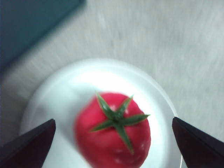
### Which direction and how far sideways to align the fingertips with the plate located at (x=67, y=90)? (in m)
0.064 m left, roughly.

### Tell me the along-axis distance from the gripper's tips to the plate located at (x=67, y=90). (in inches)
It's 3.5 in.

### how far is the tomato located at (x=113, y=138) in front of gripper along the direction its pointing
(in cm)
1.5 cm ahead.

